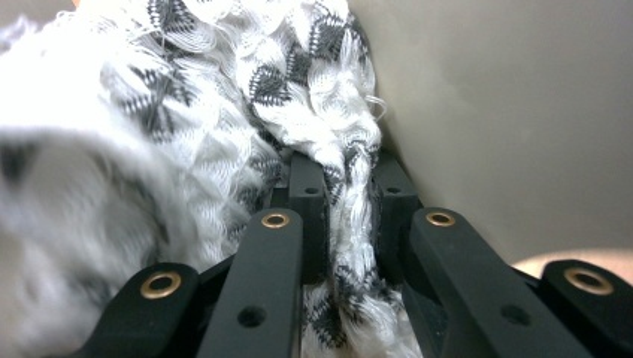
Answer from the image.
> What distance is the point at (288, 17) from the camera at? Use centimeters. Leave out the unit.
9.7
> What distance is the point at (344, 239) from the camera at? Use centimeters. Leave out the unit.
8.9
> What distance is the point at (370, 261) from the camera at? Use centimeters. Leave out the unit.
8.7
